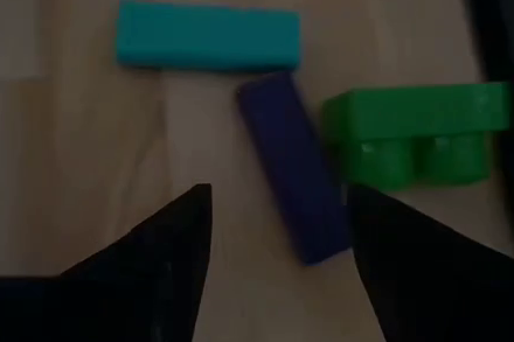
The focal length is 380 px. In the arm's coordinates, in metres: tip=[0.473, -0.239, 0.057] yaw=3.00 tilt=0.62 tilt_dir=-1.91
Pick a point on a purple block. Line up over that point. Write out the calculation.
Purple block: pixel (291, 163)
Where the gripper would land: (259, 215)
Error right in the image ~ 0.010 m
Error up in the image ~ 0.019 m
Image right, in the arm's axes = (cos(yaw), sin(yaw)) = (cos(3.00), sin(3.00)) = (-0.990, 0.141)
Image up, in the arm's axes = (-sin(yaw), cos(yaw)) = (-0.141, -0.990)
Move = error right * image right + error up * image up = 0.010 * (-0.990, 0.141) + 0.019 * (-0.141, -0.990) = (-0.013, -0.017) m
New position = tip + move = (0.473, -0.239) + (-0.013, -0.017) = (0.460, -0.256) m
Length of the move = sqrt((-0.013)**2 + (-0.017)**2) = 0.021 m
Lined up before the move (within 0.02 m)? 0.021 >= 0.02, so no
